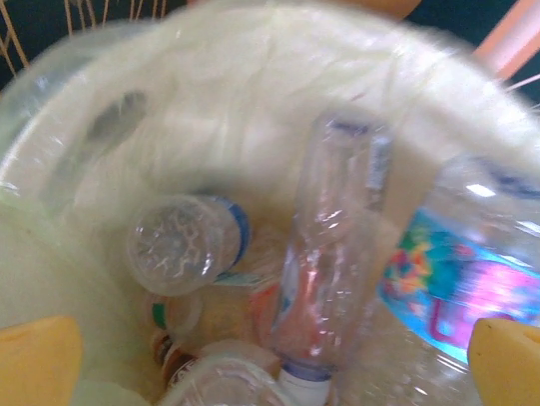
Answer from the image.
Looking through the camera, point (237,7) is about 18.7 centimetres away.
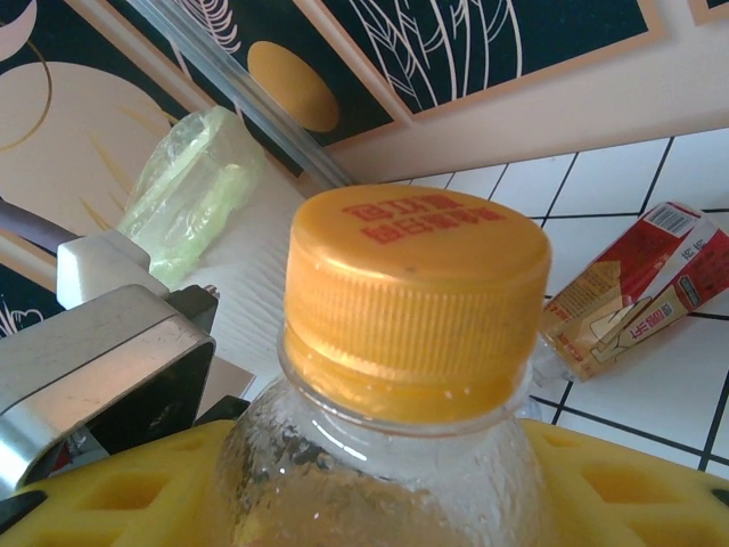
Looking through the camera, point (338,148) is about 81.7 centimetres away.
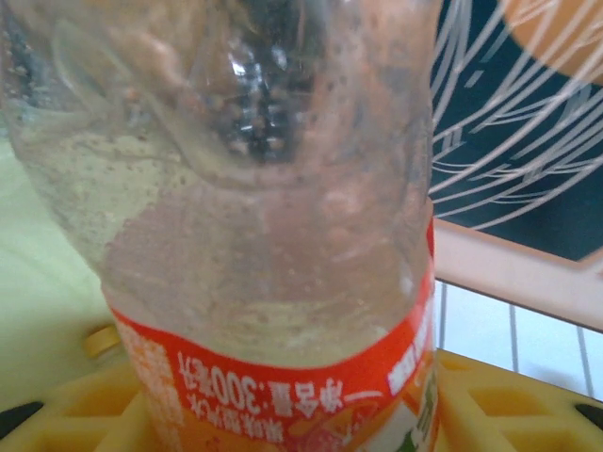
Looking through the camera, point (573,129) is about 30.5 centimetres away.
